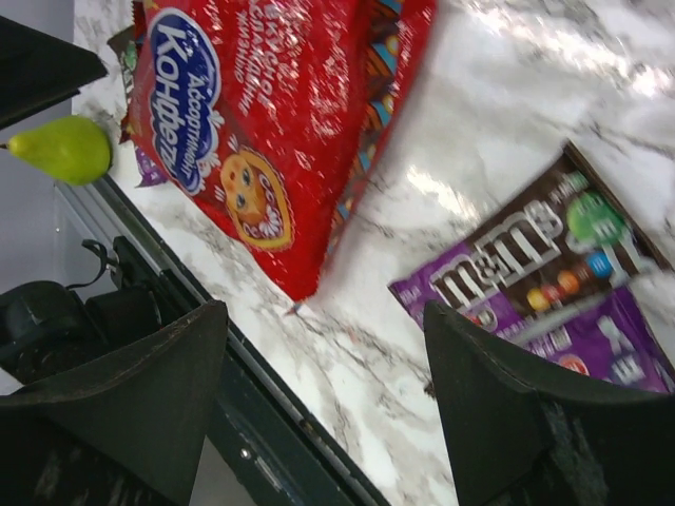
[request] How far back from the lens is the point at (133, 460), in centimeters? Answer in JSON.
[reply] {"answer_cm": 8.2}
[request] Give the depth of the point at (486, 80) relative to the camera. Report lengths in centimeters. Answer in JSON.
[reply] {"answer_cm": 19.6}
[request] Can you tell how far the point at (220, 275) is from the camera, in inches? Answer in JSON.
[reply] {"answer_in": 14.8}
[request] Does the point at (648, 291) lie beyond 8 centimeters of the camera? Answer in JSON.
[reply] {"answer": true}
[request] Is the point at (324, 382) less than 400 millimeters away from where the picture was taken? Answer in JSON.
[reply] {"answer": true}
